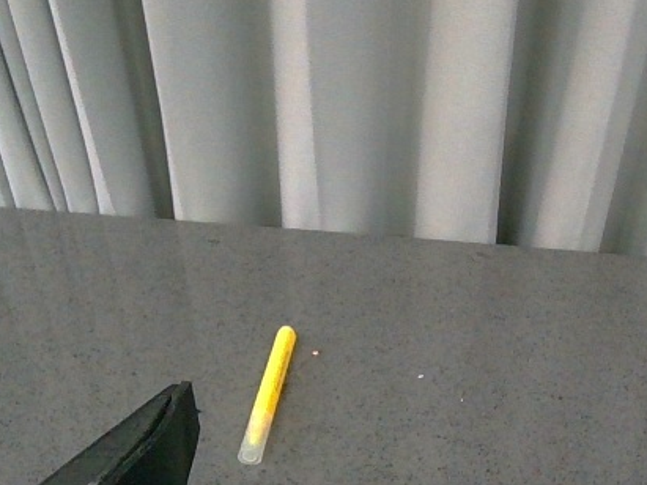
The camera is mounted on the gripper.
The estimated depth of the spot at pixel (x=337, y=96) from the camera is 61.2cm.
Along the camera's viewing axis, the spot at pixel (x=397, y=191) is 68.5cm out.
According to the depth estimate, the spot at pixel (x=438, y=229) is 67.1cm from the camera.
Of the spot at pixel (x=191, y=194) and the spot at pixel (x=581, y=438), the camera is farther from the spot at pixel (x=191, y=194).
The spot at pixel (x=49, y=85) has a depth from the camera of 64.9cm.
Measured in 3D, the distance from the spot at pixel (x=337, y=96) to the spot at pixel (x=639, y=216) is 34.6cm.
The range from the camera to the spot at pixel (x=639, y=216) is 64.8cm.
